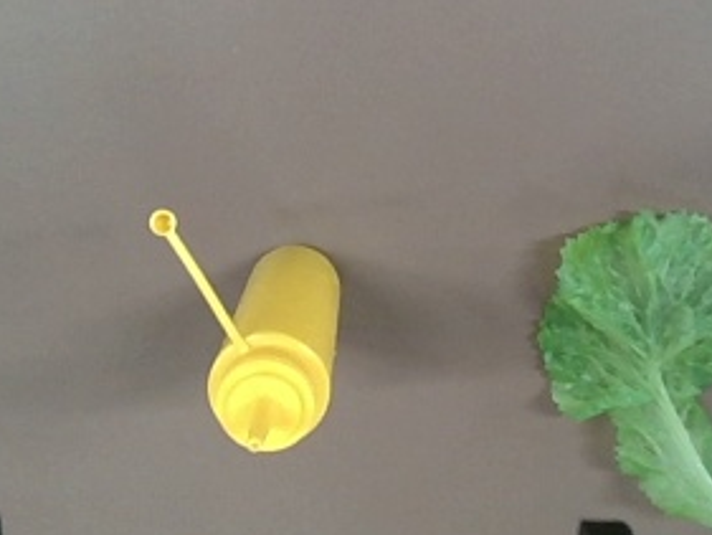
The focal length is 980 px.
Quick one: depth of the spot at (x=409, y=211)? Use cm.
51 centimeters
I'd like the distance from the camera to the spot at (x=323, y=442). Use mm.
541 millimeters
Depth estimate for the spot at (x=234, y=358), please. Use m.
0.38 meters
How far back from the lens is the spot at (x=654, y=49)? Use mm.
483 millimeters
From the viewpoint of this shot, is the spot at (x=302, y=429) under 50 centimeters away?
Yes
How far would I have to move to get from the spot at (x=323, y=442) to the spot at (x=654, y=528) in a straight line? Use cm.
19 centimeters
